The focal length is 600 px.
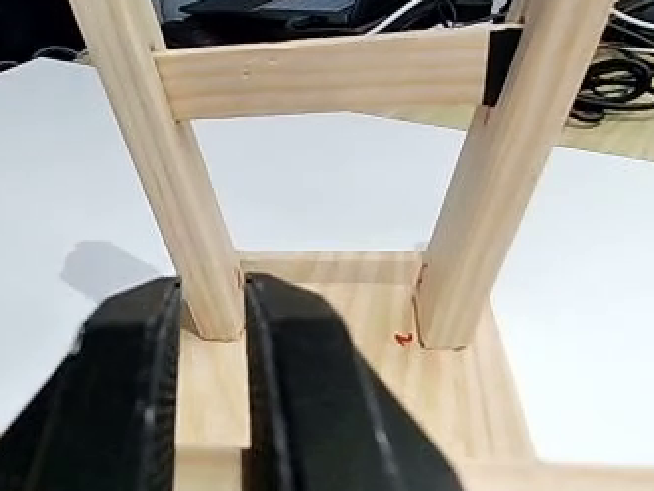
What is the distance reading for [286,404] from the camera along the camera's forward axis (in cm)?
6.5

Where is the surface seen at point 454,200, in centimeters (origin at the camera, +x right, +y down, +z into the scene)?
(4.5, -1.6, 23.2)

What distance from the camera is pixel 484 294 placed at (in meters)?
0.237

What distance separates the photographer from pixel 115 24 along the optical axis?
183 mm

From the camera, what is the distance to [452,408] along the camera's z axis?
8.92 inches

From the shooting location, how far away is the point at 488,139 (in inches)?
8.09

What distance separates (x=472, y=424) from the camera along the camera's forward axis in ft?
0.730

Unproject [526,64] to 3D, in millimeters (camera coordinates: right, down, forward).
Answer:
(56, -52, 188)

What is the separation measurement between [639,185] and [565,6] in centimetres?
22.9

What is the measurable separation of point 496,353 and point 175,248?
132 mm

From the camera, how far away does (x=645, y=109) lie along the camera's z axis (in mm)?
485

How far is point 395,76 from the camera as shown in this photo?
19.6 centimetres

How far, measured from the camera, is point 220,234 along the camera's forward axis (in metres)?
0.237

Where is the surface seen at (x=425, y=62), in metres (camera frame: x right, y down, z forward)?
(0.029, -0.056, 0.193)
